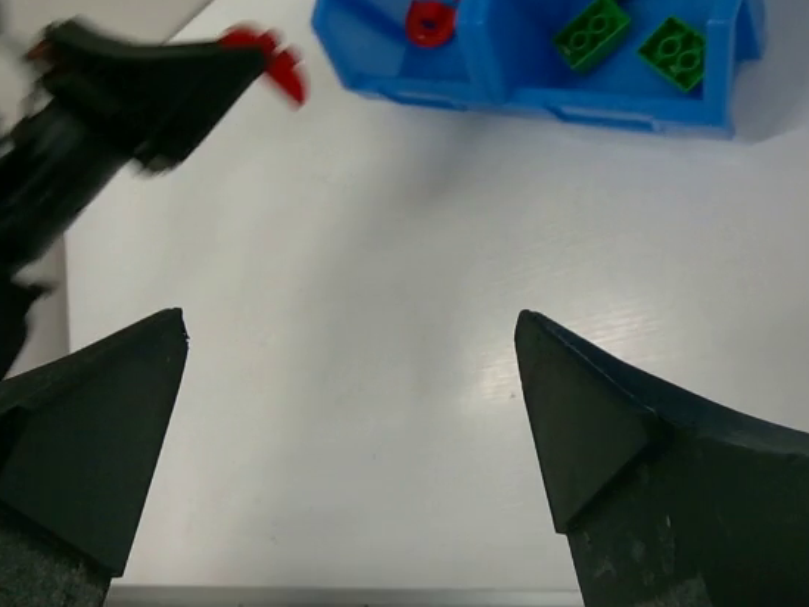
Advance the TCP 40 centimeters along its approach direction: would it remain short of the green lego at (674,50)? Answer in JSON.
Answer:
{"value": false}
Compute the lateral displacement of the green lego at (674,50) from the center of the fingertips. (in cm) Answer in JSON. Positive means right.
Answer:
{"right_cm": 21}
